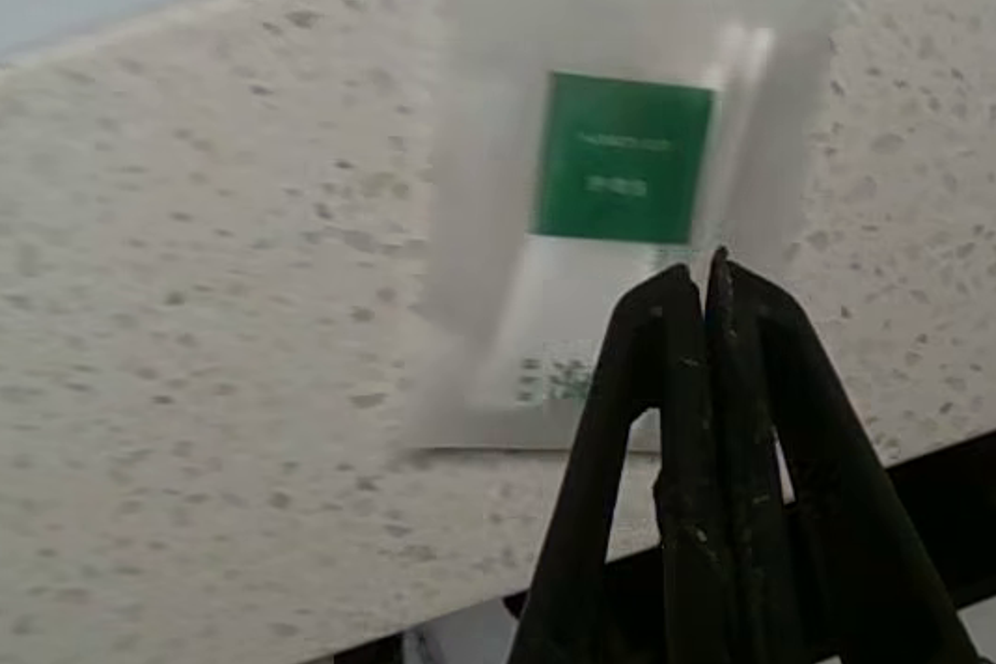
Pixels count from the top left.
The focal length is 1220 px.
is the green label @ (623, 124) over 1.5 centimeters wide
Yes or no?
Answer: yes
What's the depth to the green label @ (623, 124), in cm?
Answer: 21.1 centimeters
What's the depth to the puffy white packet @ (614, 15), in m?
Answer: 0.205 meters
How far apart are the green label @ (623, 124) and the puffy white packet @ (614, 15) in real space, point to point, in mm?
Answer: 18 millimeters
